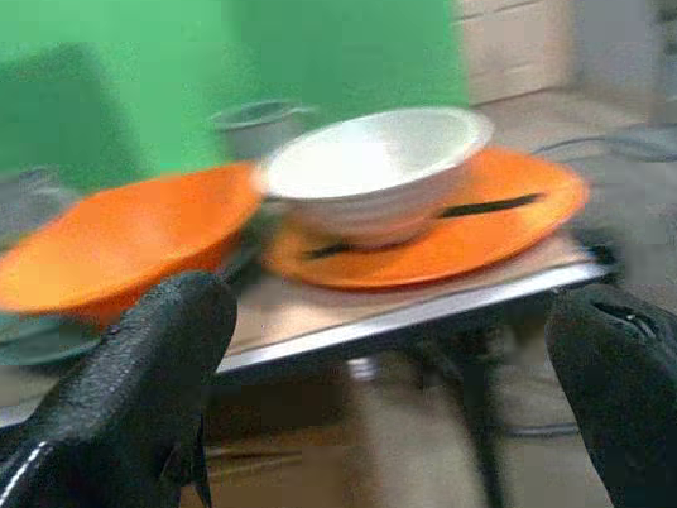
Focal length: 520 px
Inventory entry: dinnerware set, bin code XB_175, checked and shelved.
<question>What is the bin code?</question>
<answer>XB_175</answer>
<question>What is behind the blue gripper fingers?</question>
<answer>The gripper fingers are black, not blue, and behind them is a table with dishes on it.</answer>
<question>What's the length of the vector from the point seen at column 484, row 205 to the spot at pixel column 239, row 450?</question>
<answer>approx. 32.9 centimeters</answer>
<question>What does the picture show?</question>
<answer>A blurry view past two black gripper fingers shows a table holding orange dishes and a white bowl, with a green surface behind.</answer>
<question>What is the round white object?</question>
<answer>It is a bowl.</answer>
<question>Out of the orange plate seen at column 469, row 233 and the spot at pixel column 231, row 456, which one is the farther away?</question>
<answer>the spot at pixel column 231, row 456</answer>
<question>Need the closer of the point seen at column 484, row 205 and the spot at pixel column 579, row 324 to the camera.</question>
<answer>the spot at pixel column 579, row 324</answer>
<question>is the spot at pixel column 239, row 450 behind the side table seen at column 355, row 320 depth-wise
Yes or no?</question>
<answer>yes</answer>
